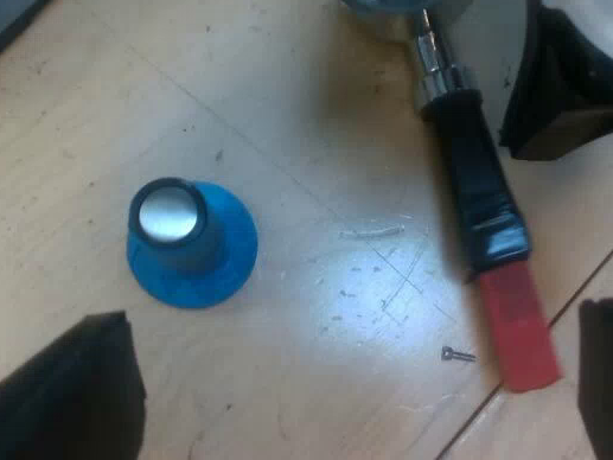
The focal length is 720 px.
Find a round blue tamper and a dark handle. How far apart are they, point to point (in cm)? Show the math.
Round blue tamper: at (192, 234), depth ≈ 22.4 cm
Dark handle: at (492, 228), depth ≈ 27.7 cm
Difference across the image ≈ 10.5 cm
Depth difference = 27.7 - 22.4 = 5.3 cm
Total distance = √(difference across the image² + depth difference²) = √(10.5² + 5.3²) = 11.8 cm
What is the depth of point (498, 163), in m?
0.287
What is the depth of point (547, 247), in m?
0.301
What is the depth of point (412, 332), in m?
0.290
